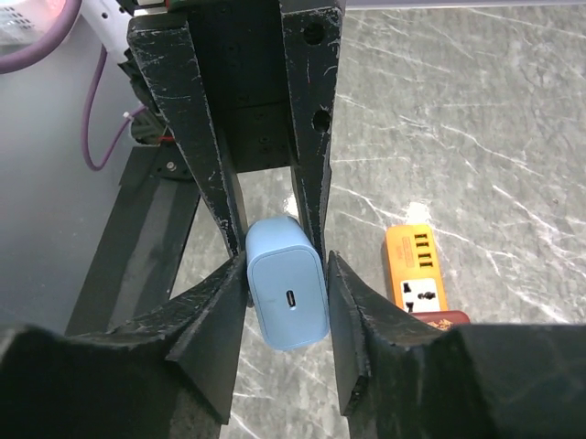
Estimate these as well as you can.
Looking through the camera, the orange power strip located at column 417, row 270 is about thirty-seven centimetres away.
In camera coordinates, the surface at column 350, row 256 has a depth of forty-two centimetres.
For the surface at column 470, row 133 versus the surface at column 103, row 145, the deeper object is the surface at column 103, row 145.
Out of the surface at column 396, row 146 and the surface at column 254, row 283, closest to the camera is the surface at column 254, row 283.
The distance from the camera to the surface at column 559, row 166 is forty-two centimetres.
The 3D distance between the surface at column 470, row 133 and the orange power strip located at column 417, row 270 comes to twenty-one centimetres.
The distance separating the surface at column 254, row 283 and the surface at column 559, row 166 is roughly forty-four centimetres.
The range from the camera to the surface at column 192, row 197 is forty-eight centimetres.
